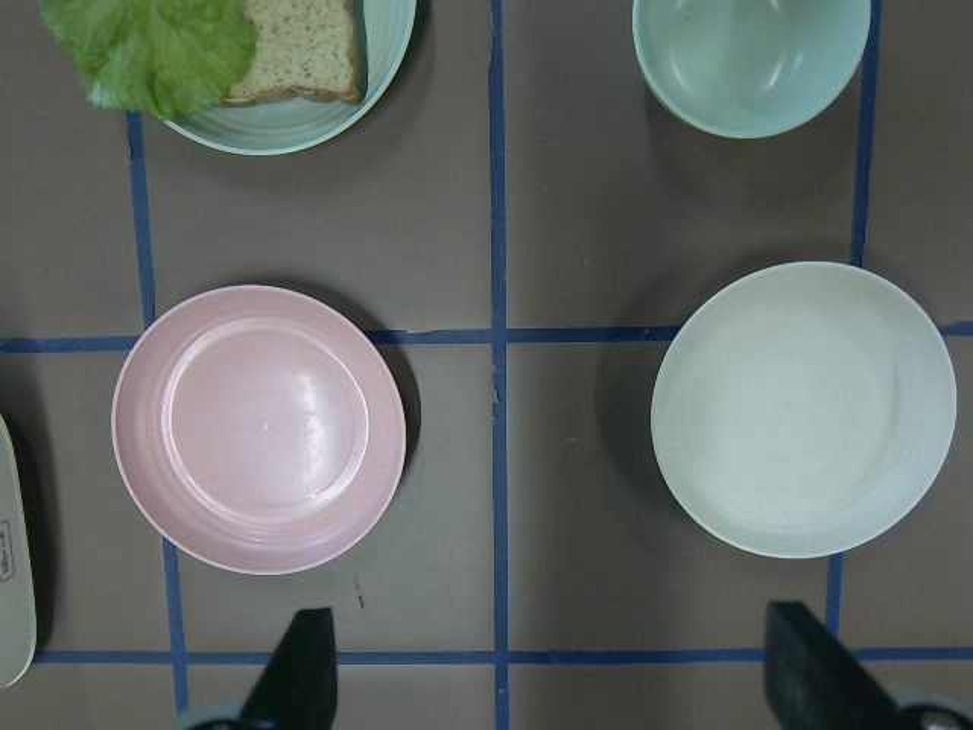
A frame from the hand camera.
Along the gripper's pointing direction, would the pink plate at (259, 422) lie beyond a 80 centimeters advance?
Nope
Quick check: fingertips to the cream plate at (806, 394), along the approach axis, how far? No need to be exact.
32 centimeters
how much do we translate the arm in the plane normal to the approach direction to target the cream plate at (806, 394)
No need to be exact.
Right by 20 centimeters / up by 0 centimeters
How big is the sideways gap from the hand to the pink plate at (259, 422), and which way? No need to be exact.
Left by 18 centimeters
